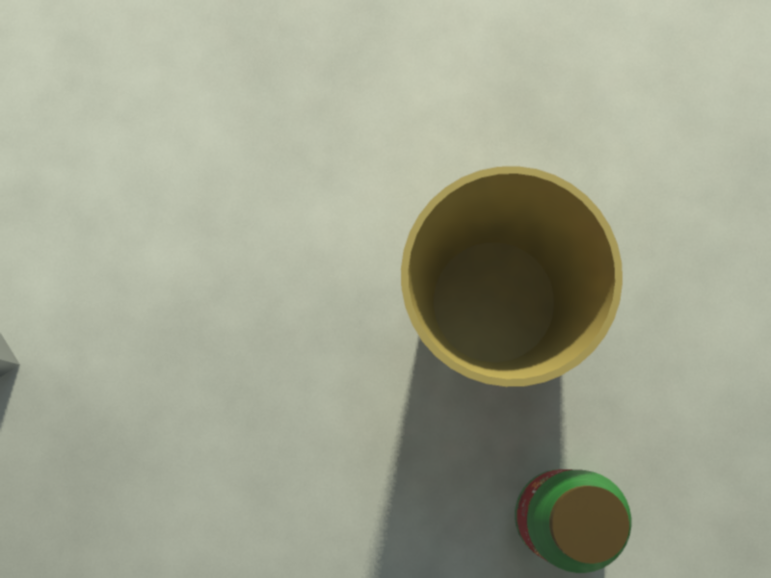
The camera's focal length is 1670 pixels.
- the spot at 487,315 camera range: 77.0 centimeters
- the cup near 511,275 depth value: 77.2 centimeters
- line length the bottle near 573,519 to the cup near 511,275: 15.5 centimeters
